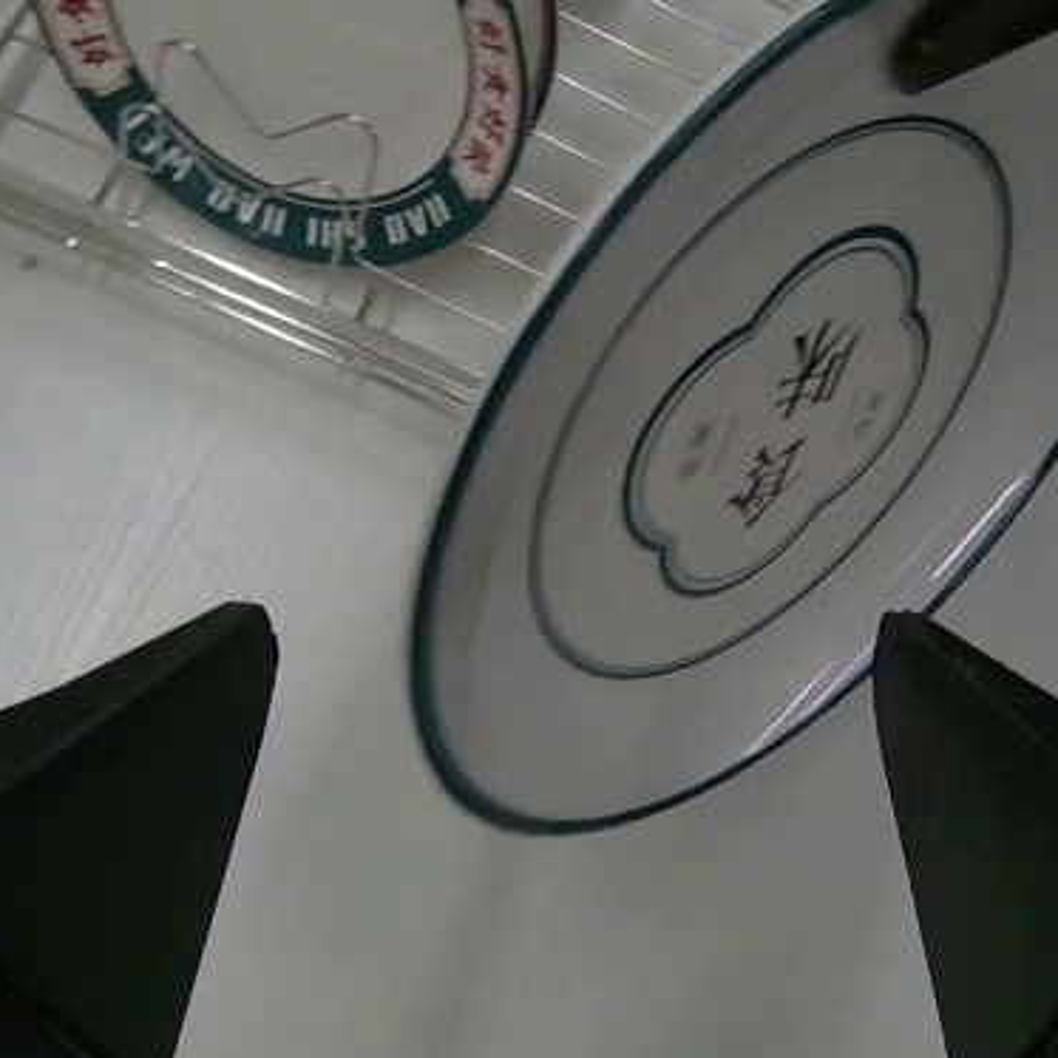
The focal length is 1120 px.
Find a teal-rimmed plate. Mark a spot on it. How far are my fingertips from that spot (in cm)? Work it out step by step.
Where the fingertips would meet: pixel (565, 635), depth ≈ 14.9 cm
Teal-rimmed plate: pixel (296, 9), depth ≈ 38.5 cm
Forward = object depth − fingertip depth = 38.5 − 14.9 = 23.6 cm
Right of the fingertips ≈ -10.2 cm
Down from the fingertips ≈ -19.1 cm
Straight-line distance = √(forward² + right² + down²) = √(23.6² + (-10.2)² + (-19.1)²) = 32.0 cm
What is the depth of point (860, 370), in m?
0.206
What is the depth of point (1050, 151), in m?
0.194
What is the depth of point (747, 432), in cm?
19.3
